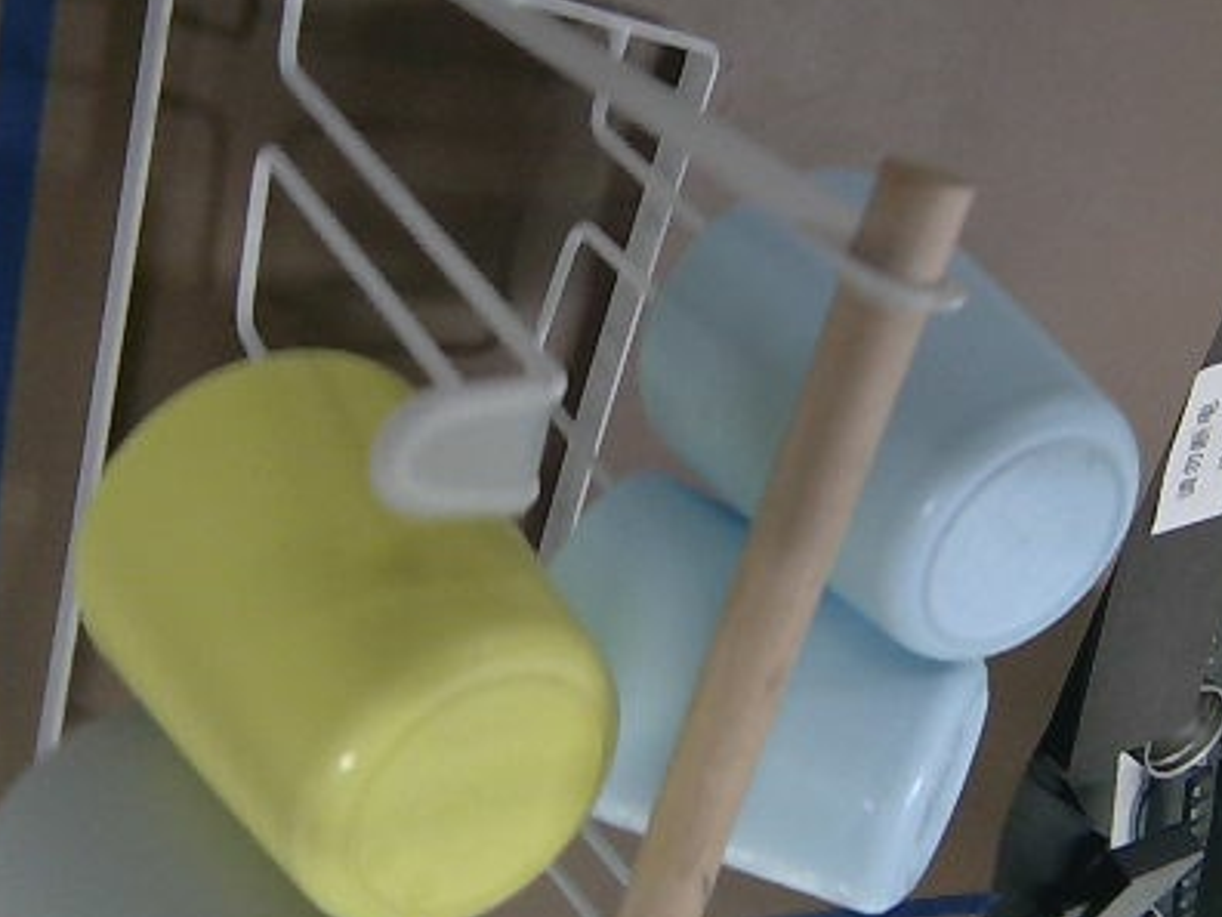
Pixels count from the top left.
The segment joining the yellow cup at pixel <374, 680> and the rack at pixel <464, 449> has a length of 3.9 centimeters.
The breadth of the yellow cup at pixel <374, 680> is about 6.1 centimeters.
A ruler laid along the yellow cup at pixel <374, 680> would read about 10.2 centimeters.
